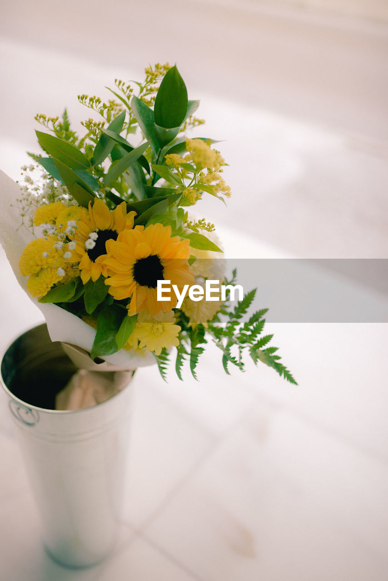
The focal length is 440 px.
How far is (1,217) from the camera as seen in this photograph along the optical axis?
606 millimetres

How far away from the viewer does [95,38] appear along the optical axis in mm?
5074

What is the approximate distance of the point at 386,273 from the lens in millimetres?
2129

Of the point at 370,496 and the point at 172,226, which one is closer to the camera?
the point at 172,226

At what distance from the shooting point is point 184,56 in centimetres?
456

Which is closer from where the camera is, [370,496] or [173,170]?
[173,170]

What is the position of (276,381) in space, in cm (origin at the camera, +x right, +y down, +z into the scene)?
(28, 31, 148)

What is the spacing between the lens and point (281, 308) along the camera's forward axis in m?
1.80

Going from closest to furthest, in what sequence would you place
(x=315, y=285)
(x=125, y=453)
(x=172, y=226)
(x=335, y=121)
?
(x=172, y=226) < (x=125, y=453) < (x=315, y=285) < (x=335, y=121)

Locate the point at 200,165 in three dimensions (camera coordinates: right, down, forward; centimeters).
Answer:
(1, -15, 51)

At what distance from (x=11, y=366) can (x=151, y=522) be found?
54 cm

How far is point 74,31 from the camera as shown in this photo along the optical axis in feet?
17.4

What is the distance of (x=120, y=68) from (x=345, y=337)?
3.90m

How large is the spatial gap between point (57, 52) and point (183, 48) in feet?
4.69

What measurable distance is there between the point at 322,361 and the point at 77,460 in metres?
1.04

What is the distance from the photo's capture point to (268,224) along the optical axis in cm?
244

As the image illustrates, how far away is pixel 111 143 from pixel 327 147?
3138 mm

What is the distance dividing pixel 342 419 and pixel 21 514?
93 cm

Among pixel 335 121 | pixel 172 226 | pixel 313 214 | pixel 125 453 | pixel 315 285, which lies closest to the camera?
pixel 172 226

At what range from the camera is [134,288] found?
1.83ft

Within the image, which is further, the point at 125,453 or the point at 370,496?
the point at 370,496

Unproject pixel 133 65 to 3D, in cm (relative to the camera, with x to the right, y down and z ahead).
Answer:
(-62, -231, 450)

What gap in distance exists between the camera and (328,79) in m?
4.27
